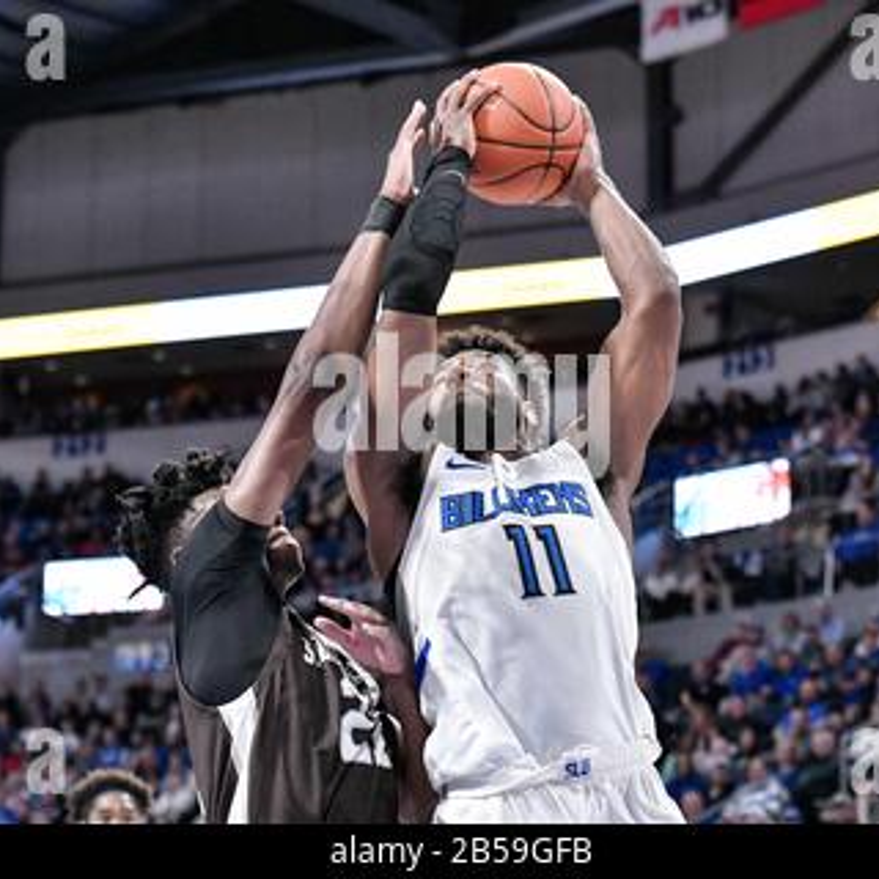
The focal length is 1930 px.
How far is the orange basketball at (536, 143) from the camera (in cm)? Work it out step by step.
Endpoints: (528, 62), (528, 205)
True span ≈ 31.3 cm
Span in pixels = 205 - 62 = 143 px
Distance from the camera = focal length · true span / span in pixels = 1930 · 31.3 / 143 = 422.4 cm
